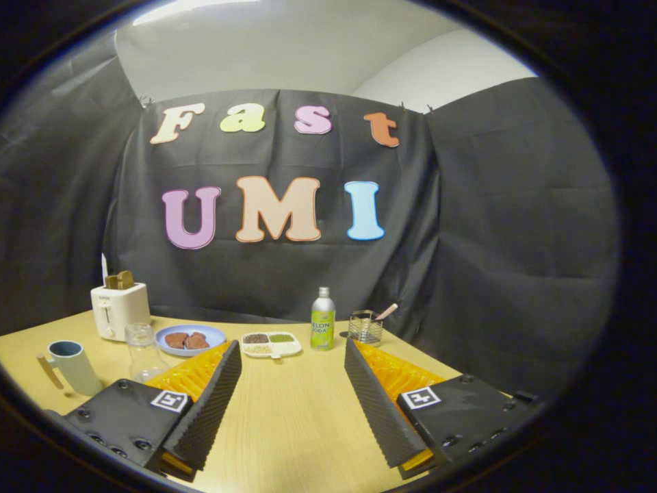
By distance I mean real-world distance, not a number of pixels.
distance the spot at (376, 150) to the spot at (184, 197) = 99 centimetres
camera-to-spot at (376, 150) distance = 107 centimetres
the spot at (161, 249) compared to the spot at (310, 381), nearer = The spot at (310, 381)
